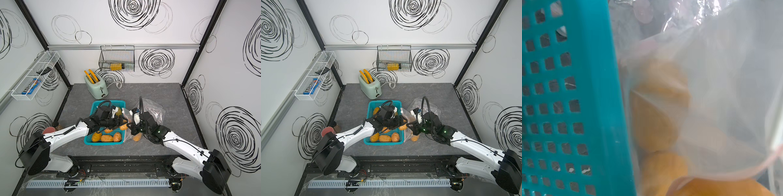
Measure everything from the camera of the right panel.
The spot at (526, 183) is at a depth of 0.152 meters.
Judging by eye, the spot at (552, 113) is 0.121 meters from the camera.
Of the spot at (558, 171) and the spot at (590, 51), the more distant from the viewpoint is the spot at (558, 171).
The z-distance from the camera to the spot at (544, 171) is 0.136 meters.
The spot at (528, 2) has a depth from the camera of 0.117 meters.
The distance from the camera to the spot at (603, 120) is 0.100 meters.
The spot at (528, 2) lies at a distance from the spot at (544, 171) of about 0.086 meters.
